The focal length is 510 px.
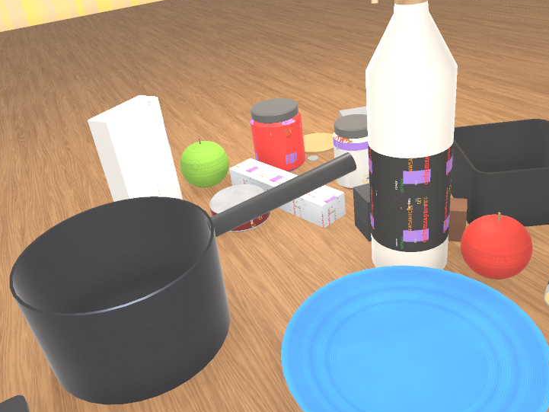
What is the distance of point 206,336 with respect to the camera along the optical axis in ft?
1.66

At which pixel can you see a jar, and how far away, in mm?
(278, 133), 823 mm

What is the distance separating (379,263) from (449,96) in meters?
0.21

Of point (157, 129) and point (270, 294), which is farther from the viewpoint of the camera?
point (157, 129)

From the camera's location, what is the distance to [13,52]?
2125 mm

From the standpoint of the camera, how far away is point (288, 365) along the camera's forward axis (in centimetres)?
47.5

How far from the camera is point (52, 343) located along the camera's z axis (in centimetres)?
46.0

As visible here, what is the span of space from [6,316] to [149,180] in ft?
0.82

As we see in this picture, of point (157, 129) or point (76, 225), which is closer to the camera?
point (76, 225)

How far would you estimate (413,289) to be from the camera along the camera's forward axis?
1.829ft

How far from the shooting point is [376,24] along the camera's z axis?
1.74 metres

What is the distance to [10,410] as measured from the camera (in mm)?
482

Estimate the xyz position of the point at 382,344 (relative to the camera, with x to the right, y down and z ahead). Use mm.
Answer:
(106, 136, 506)

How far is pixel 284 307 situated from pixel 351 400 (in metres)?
0.15

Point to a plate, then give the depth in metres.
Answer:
[416, 356], 0.489 metres

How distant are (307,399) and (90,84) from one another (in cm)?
133.2

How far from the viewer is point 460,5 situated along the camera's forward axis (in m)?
1.84

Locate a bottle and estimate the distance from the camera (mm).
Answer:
[410, 135], 500 mm

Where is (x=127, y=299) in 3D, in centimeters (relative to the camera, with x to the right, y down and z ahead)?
(-17.6, 11.2, 61.7)

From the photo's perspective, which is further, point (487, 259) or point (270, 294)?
point (270, 294)
